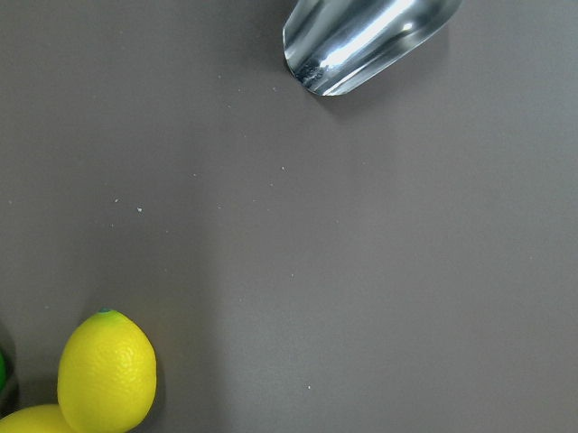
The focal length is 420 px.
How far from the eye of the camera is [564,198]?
0.352m

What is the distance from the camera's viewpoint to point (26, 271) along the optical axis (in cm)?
33.5

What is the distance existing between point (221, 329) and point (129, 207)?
124mm

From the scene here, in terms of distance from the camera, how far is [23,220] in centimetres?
33.3

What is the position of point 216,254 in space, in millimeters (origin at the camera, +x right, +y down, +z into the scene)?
(-60, 33, 341)

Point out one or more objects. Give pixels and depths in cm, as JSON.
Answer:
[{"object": "metal scoop", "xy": [367, 41], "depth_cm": 31.1}]

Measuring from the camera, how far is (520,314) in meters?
0.355

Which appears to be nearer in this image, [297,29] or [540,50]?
[297,29]

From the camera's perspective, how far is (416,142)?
1.128ft

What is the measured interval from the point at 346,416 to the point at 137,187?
0.258 m

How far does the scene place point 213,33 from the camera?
0.333 meters

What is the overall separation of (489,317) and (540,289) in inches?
1.98

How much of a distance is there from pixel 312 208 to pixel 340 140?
0.061m

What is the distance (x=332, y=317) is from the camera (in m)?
0.348

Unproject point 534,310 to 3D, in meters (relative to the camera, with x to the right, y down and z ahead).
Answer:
(0.208, 0.082, 0.355)

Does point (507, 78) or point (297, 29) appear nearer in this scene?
point (297, 29)

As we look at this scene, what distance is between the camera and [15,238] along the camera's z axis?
0.333 metres
